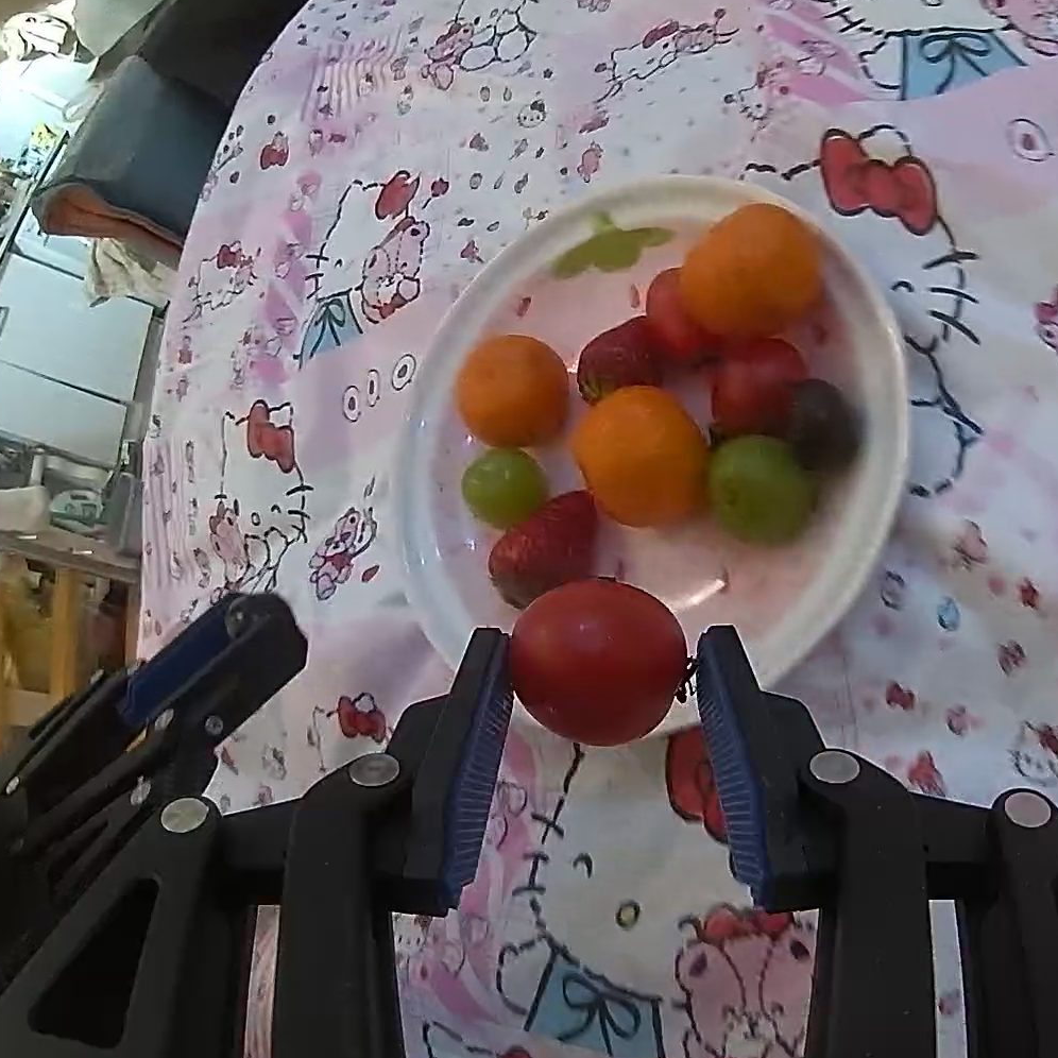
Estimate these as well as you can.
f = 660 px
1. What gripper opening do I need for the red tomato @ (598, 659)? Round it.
approximately 3 cm
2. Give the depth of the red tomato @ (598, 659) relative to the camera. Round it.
approximately 11 cm
